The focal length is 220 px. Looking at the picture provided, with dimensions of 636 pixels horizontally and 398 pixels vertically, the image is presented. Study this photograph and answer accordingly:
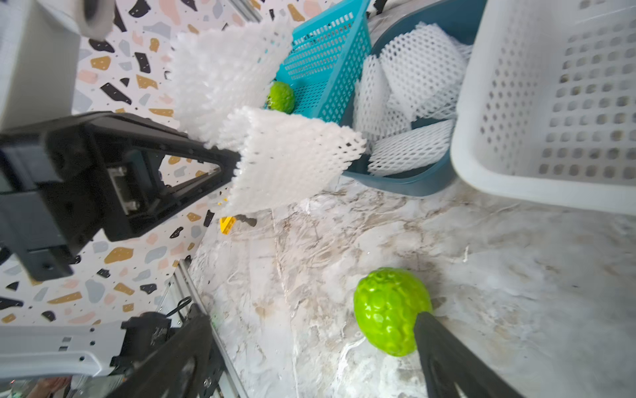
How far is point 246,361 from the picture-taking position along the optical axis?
37.3 cm

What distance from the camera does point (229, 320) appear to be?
0.44m

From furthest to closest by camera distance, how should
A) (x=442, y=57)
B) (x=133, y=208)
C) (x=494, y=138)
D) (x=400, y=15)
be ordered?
(x=400, y=15), (x=442, y=57), (x=494, y=138), (x=133, y=208)

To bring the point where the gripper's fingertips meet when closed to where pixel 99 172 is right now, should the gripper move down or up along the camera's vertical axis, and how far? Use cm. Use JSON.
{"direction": "up", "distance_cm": 6.3}

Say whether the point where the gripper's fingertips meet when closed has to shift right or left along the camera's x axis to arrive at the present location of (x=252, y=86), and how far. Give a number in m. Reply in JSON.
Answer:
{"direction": "left", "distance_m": 0.041}

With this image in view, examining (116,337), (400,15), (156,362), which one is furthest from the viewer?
(400,15)

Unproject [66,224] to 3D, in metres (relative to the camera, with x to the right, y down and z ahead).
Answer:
(-0.116, 0.012, 0.104)

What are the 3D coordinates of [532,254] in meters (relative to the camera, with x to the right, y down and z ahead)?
(0.194, 0.047, 0.197)

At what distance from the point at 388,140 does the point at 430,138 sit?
0.204 feet

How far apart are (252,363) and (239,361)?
0.04 metres

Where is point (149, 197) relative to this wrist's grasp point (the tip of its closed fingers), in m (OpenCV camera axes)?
(-0.101, -0.051, 0.041)

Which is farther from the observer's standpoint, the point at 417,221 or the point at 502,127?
the point at 417,221

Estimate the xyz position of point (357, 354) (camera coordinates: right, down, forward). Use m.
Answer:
(0.052, 0.172, 0.262)

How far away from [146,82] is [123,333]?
54.2 cm

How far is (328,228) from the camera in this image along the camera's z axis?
0.36 metres

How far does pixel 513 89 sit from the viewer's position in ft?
0.66

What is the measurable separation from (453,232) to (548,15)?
227 millimetres

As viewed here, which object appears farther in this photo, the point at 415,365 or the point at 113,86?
the point at 113,86

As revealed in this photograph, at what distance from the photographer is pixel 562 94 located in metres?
0.22

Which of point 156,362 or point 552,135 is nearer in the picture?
point 156,362

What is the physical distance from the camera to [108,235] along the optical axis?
0.421 ft

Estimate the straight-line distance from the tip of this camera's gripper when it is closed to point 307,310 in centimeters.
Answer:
25.8

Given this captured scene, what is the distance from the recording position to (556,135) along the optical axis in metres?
0.21

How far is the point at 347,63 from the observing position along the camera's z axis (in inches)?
12.73

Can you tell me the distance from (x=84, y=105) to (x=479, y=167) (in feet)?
2.50

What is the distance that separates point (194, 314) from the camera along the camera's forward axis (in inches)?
20.19

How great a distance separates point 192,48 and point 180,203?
8.4cm
